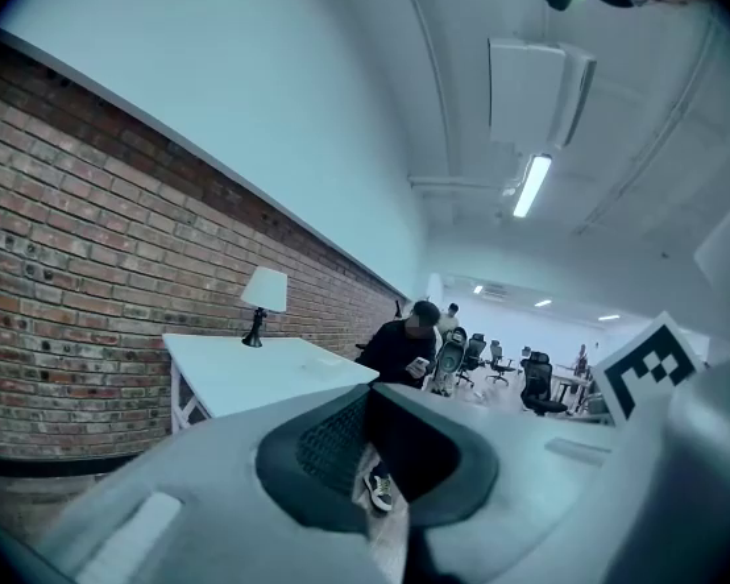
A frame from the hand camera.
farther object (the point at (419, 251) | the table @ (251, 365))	point at (419, 251)
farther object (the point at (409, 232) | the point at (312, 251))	point at (409, 232)
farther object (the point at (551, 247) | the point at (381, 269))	point at (551, 247)
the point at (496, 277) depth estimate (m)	3.21
